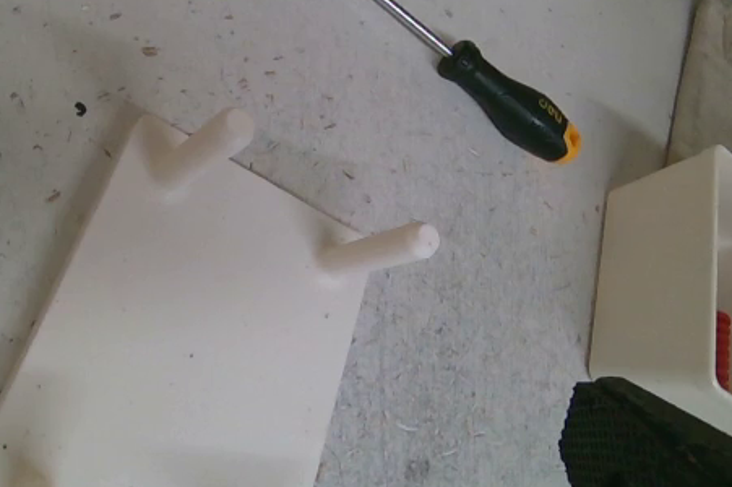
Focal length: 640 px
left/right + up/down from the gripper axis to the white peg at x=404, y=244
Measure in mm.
It's 43 mm right and 42 mm down in the gripper's frame.
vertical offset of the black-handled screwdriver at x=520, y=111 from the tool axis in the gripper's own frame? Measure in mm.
Move the gripper 41 mm down.
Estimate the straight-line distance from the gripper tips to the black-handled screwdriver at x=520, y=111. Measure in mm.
Around 303 mm to the black-handled screwdriver at x=520, y=111.
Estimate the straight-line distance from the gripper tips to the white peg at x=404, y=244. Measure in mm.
Around 137 mm to the white peg at x=404, y=244.
